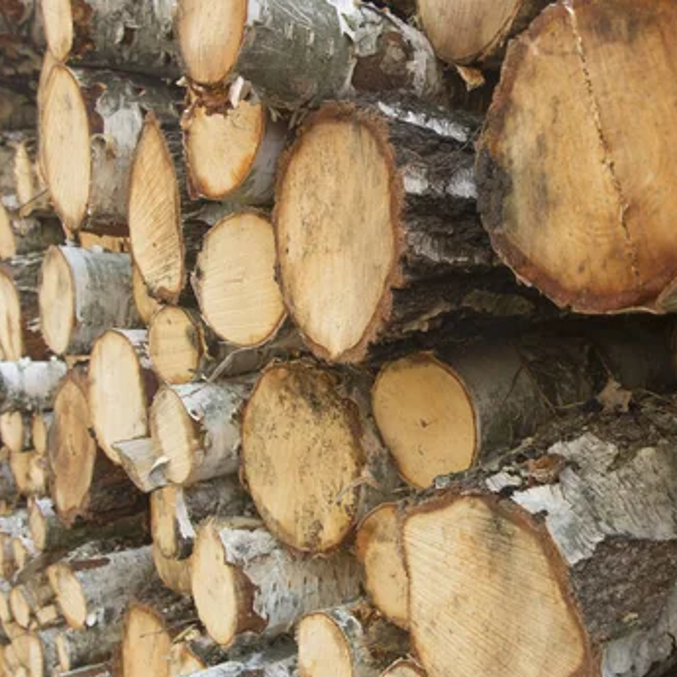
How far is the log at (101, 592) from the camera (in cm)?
277.7
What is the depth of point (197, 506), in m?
2.282
